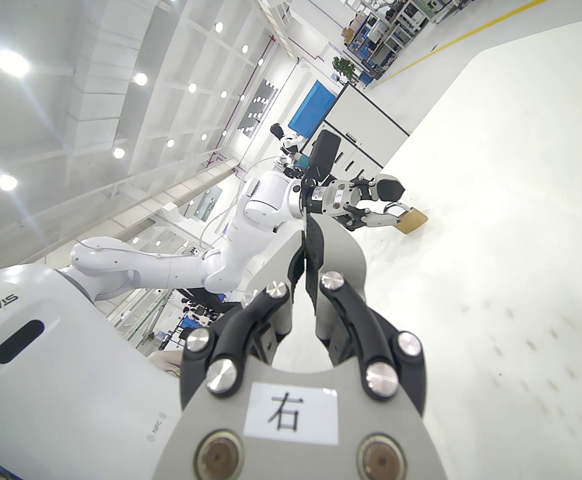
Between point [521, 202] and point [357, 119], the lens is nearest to point [521, 202].
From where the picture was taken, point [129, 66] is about 8.3 feet away.
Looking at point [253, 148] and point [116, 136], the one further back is point [253, 148].
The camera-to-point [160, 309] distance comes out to 15.6 feet.
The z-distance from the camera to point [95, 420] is 0.8 feet.
